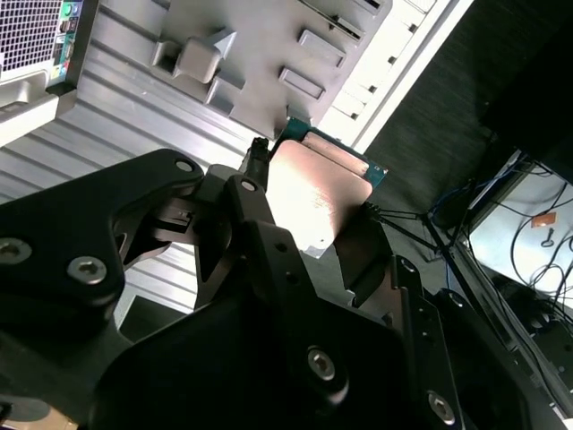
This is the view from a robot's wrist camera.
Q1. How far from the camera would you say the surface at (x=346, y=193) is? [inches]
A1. About 5.6 inches

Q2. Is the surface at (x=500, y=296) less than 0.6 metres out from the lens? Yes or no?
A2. No

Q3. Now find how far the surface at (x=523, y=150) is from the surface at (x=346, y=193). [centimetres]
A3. About 116.2 centimetres

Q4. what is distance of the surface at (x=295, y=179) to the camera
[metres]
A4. About 0.140 metres

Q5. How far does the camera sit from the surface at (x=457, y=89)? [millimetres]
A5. About 1244 millimetres

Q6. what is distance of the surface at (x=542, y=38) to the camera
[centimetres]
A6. About 115.5 centimetres

